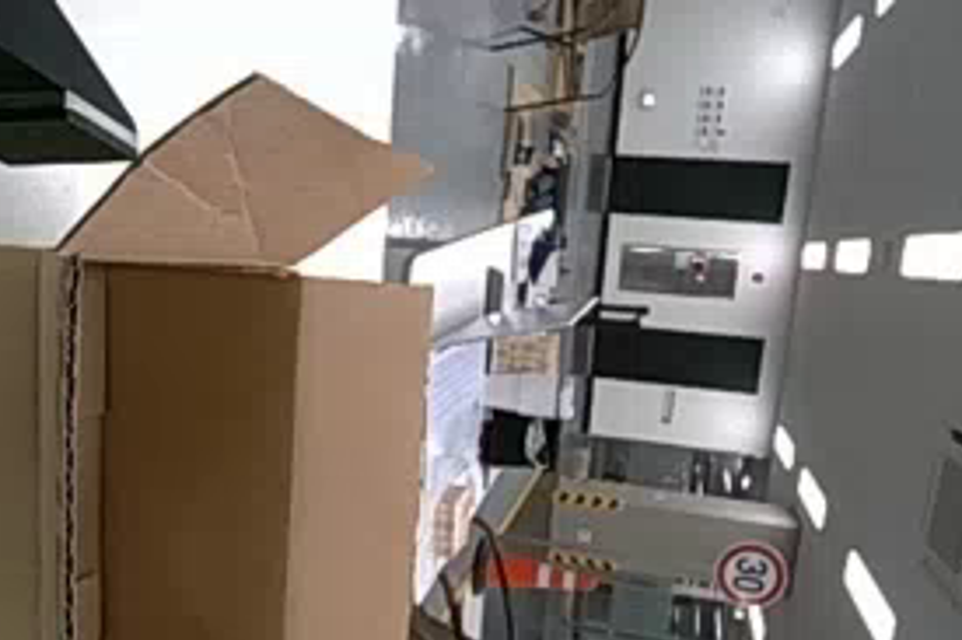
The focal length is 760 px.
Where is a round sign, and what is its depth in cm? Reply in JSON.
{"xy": [750, 568], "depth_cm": 493.0}
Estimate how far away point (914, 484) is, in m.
4.881
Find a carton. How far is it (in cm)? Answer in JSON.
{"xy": [141, 396], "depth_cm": 35.3}
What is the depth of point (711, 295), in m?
10.471
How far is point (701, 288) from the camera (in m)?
10.491
